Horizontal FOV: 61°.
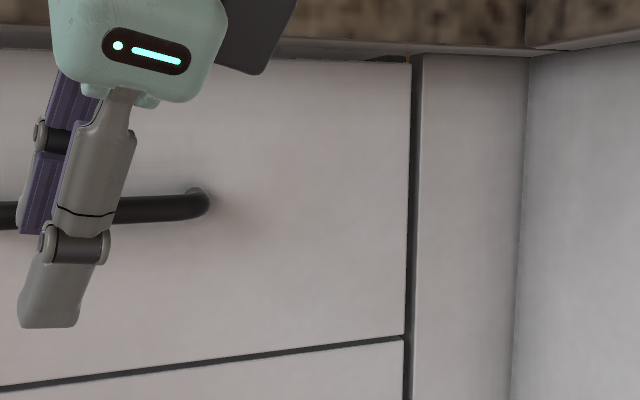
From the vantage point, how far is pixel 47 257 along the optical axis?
0.147 metres

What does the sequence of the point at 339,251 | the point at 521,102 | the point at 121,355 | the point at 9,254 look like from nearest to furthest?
the point at 9,254
the point at 121,355
the point at 339,251
the point at 521,102

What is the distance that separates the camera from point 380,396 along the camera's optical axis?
35.0 cm

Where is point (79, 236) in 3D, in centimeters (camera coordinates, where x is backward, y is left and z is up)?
(-15.0, 6.6, -1.0)

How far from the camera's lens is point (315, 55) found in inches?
13.66

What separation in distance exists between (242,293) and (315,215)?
2.41 inches

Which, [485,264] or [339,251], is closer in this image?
[339,251]

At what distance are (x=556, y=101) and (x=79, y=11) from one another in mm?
288

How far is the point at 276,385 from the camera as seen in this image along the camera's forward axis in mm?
327

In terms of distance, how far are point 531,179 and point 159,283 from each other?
0.236m

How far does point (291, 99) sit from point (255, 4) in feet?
0.547

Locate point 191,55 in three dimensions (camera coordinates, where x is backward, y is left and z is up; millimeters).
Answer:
(-124, 29, 33)

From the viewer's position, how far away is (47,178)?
0.184m

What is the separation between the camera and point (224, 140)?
29.6 centimetres

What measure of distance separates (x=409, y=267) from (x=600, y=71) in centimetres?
15.8

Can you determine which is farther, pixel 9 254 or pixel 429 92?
pixel 429 92

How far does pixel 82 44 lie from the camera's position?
11.3 cm

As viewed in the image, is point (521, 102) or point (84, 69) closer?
point (84, 69)

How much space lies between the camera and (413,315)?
0.352 metres

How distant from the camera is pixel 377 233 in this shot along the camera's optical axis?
0.333m

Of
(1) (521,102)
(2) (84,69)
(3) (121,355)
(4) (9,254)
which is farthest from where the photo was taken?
(1) (521,102)

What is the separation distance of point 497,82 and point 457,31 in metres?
0.062

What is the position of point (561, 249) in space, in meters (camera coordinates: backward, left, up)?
(-0.328, -0.144, -0.030)
